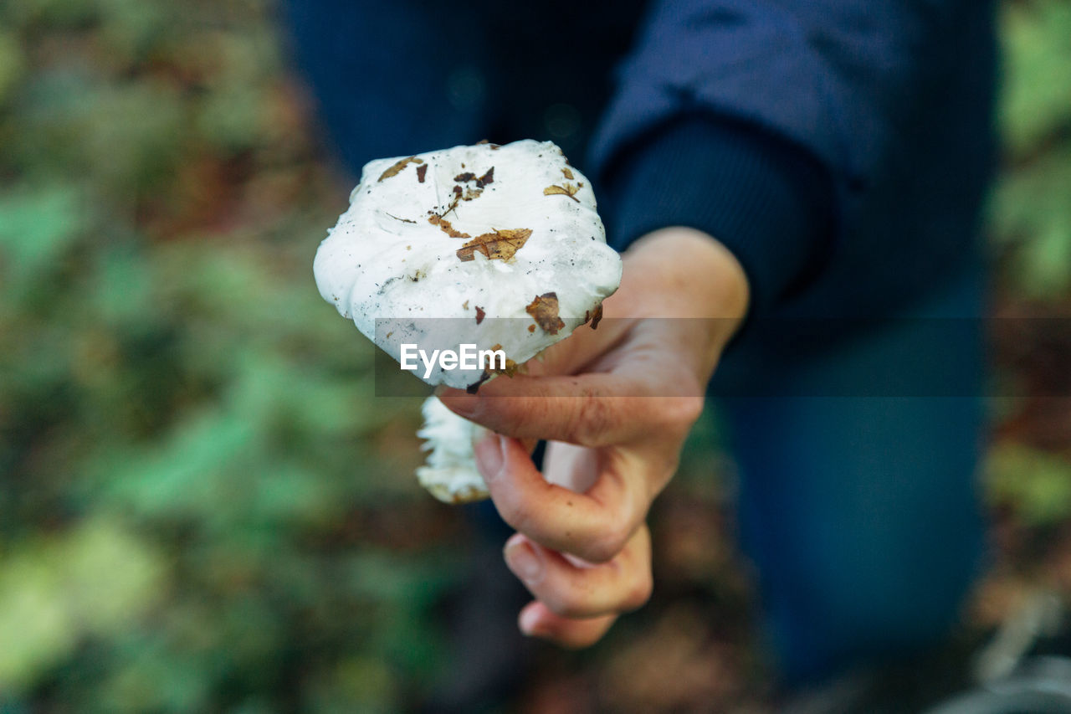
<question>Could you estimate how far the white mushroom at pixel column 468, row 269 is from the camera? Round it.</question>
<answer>Looks like 24 cm.</answer>
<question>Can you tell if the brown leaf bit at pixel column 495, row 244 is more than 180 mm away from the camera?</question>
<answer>yes</answer>
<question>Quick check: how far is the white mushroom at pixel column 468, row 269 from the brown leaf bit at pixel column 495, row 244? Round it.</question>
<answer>About 1 cm, straight-line.</answer>
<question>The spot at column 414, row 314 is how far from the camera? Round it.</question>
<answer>The depth is 23 cm.</answer>
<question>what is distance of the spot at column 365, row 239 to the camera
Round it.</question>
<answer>Looks like 25 cm.</answer>
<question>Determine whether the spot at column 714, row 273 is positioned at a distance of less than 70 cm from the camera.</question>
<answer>yes</answer>
